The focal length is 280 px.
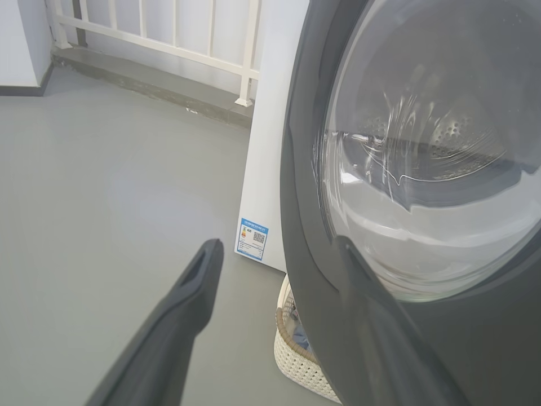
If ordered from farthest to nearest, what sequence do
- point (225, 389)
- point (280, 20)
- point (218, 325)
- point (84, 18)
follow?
point (84, 18)
point (218, 325)
point (225, 389)
point (280, 20)

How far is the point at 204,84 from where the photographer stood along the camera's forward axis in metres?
1.22

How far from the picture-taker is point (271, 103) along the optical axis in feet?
1.47

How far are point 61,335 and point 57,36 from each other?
3.997 feet

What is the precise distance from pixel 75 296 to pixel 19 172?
1.518 feet

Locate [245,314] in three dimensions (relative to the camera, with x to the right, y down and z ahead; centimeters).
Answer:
(-5.0, 22.5, 56.9)

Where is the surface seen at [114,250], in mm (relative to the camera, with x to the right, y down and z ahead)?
(-345, 105, 631)

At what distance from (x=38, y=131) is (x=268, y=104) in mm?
905

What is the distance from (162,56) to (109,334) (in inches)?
43.32

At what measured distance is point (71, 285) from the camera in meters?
0.55

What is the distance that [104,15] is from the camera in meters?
1.03

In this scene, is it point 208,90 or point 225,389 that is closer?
point 225,389

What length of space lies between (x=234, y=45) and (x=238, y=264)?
795mm

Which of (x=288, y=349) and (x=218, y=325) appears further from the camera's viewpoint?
(x=218, y=325)

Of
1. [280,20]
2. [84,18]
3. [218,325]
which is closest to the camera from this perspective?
[280,20]

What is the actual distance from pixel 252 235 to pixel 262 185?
0.451ft

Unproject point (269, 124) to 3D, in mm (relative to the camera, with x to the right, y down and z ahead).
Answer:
(-2, -132, 468)

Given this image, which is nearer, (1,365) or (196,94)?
(1,365)

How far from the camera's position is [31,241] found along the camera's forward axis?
23.79 inches

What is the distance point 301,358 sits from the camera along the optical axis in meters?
0.42

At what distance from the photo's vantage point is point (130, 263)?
0.61 metres

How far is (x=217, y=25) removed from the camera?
97.1 centimetres

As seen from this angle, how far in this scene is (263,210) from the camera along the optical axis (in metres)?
0.57
